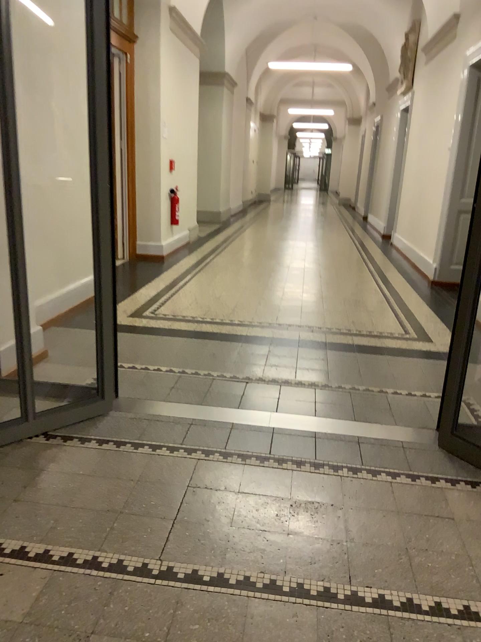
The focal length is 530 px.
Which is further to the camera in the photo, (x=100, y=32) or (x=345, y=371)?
(x=100, y=32)

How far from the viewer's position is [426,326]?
4.49m

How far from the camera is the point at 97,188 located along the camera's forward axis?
2369 mm

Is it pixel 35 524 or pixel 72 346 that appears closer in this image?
pixel 35 524

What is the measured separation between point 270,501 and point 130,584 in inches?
24.5

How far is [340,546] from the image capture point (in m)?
1.78

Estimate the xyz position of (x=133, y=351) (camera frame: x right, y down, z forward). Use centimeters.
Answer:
(-72, 25, 360)

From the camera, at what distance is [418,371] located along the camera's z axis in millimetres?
3416

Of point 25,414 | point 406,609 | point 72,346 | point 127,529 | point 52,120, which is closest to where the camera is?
point 406,609

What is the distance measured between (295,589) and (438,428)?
1212 millimetres

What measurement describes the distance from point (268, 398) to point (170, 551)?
1.30m

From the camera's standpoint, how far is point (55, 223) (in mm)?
3975

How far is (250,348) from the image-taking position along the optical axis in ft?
12.3

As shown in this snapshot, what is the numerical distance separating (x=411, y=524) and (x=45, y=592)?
1244mm

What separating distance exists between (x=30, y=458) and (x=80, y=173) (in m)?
2.72

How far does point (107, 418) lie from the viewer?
8.51ft

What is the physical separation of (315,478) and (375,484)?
0.24m

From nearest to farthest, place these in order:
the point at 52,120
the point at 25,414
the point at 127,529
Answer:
1. the point at 127,529
2. the point at 25,414
3. the point at 52,120

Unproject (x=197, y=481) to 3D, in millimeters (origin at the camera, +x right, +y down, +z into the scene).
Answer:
(-166, 669, 2121)

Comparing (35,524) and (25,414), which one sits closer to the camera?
(35,524)

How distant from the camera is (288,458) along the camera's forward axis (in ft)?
7.63

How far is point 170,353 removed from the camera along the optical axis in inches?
141

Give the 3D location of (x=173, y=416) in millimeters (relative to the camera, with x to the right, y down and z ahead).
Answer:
(-334, 513, 2664)
